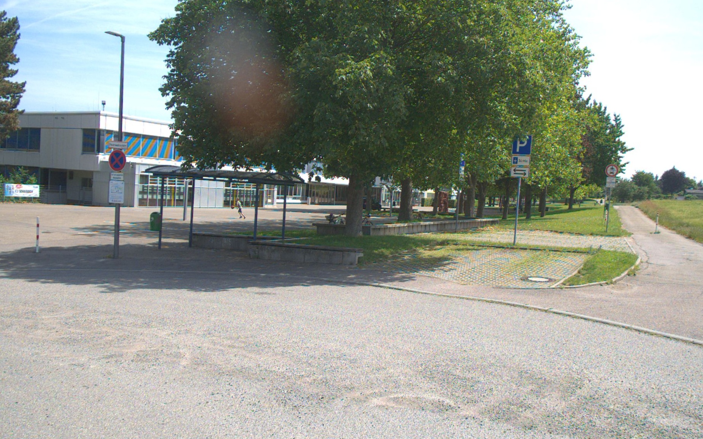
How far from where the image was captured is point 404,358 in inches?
265

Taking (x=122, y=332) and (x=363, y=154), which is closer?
(x=122, y=332)

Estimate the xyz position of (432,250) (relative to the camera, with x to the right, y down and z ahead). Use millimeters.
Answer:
(2459, 904, 18644)

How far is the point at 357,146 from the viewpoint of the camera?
15991mm

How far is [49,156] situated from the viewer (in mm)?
59580

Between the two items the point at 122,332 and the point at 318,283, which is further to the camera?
the point at 318,283

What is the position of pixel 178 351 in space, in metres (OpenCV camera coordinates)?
(-1.97, 1.43, 7.03)

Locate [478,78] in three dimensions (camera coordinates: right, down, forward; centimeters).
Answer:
(293, -310, 1422)

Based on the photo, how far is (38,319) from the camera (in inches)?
356

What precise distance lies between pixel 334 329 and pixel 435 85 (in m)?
7.45

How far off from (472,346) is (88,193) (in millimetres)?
60221

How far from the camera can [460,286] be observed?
43.0ft

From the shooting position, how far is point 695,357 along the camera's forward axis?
22.1ft

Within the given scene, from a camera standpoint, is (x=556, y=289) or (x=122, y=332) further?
(x=556, y=289)

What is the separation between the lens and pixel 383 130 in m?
14.1

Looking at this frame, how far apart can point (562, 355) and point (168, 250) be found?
16.0 m

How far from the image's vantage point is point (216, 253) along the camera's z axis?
19.9m

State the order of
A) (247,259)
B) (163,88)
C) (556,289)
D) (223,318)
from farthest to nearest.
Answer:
(163,88)
(247,259)
(556,289)
(223,318)

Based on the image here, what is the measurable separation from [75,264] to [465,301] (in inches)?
434

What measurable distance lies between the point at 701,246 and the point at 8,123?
47.9 m

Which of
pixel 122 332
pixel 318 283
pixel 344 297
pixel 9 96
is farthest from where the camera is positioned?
pixel 9 96

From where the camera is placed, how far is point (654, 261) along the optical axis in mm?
17568

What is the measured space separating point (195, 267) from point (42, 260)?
4.71 m
